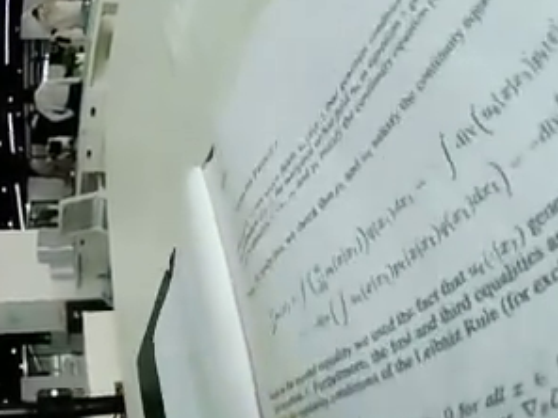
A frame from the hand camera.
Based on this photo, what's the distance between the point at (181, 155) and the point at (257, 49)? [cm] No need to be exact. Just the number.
13
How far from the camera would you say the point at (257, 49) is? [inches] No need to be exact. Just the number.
5
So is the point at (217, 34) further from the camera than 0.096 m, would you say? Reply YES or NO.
YES
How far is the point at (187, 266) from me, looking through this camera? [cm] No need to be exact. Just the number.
20
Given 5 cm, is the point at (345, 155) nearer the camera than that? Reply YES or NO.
NO
